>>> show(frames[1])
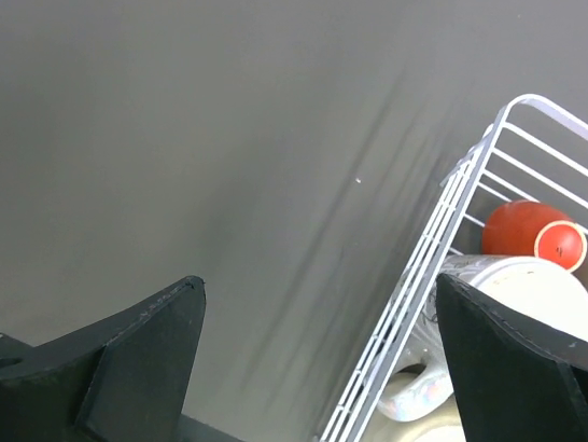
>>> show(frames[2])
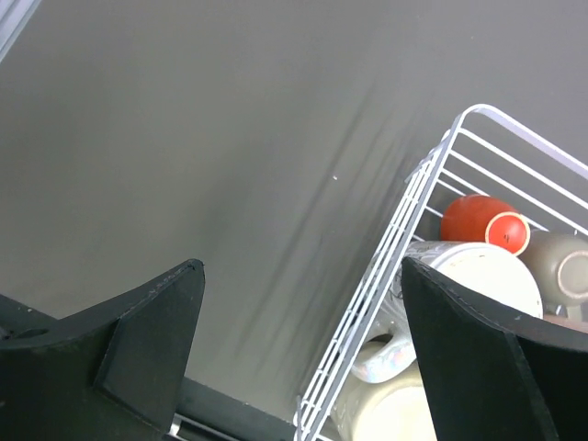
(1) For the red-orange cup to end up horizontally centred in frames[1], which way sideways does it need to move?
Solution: Left.
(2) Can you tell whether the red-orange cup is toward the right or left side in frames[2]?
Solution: Right.
